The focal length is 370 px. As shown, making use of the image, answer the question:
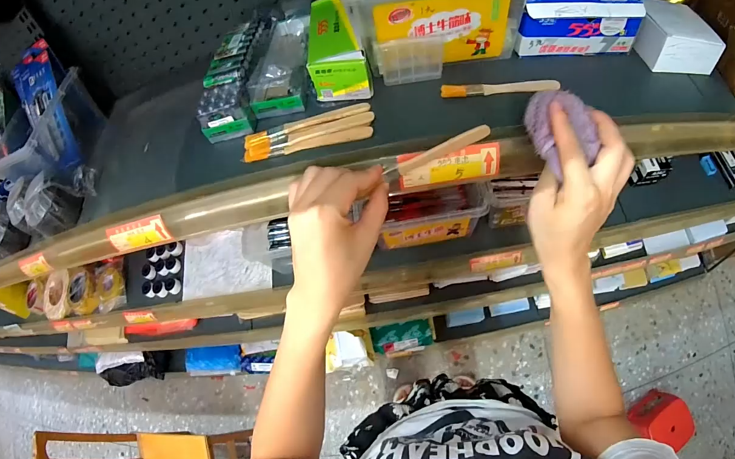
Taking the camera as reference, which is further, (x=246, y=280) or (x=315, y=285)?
(x=246, y=280)

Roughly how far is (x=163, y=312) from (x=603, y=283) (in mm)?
1438

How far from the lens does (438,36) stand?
1.117 feet

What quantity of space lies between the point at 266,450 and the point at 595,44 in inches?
23.56

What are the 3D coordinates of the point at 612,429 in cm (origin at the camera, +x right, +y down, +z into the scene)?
(24.8, 20.7, 28.1)

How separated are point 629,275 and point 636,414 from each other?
0.648m

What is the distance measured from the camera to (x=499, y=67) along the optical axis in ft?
1.232

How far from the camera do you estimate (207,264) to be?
0.701 meters

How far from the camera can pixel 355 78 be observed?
35.1 cm

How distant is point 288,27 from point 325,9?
98 mm

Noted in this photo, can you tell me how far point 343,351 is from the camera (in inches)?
44.64

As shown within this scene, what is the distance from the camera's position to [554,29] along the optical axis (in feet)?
1.102

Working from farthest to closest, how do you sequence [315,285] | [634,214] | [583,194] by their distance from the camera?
[634,214] > [315,285] > [583,194]

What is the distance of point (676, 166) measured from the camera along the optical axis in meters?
0.585

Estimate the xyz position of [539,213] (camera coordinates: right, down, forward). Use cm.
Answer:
(14.3, -1.4, 28.8)

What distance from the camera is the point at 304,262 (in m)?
0.300

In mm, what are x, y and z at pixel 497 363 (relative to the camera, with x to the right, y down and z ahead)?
(512, 534, 1352)

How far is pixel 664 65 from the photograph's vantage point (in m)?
0.326

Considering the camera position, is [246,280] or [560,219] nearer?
[560,219]

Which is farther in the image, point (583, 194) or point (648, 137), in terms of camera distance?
point (648, 137)

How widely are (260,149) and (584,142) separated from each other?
30.1cm

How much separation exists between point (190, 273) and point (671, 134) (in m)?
0.828

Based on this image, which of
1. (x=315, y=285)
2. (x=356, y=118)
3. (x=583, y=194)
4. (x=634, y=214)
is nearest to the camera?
(x=583, y=194)
